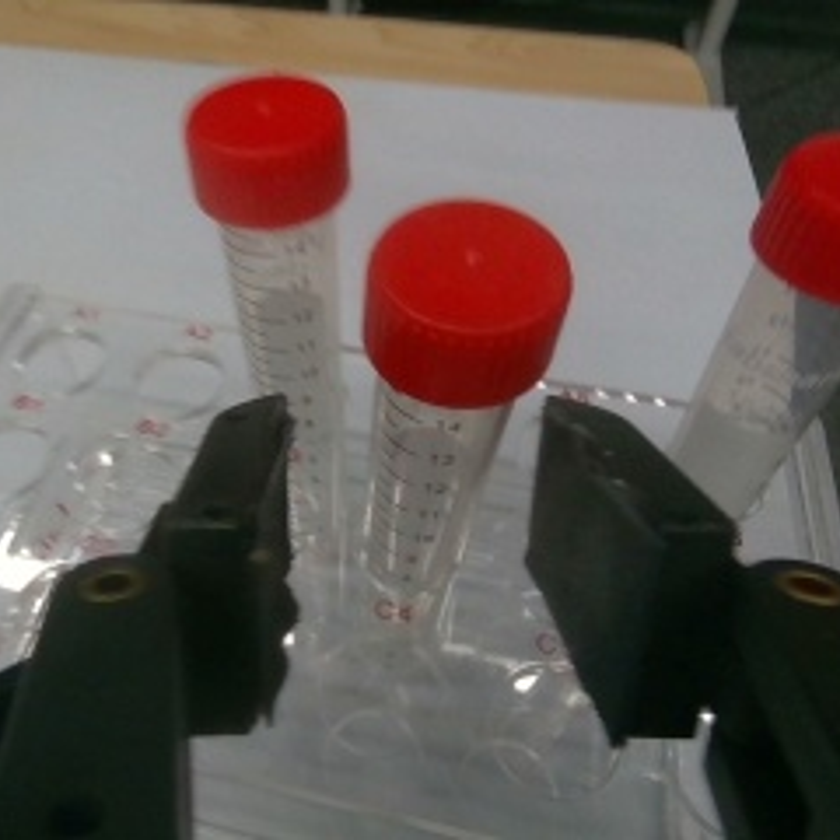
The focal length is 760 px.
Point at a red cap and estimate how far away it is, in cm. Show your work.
Location: (470, 267)
Edge pixels: (438, 404), (488, 204)
Size in pixels = √((488 − 438)² + (404 − 204)²) = 206 px
Actual size ≈ 2.2 cm
Depth = focal length × actual size ÷ size in pixels = 760 × 2.2 ÷ 206 = 8.1 cm
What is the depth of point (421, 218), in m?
0.079
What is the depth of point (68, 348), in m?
0.148
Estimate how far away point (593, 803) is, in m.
0.157
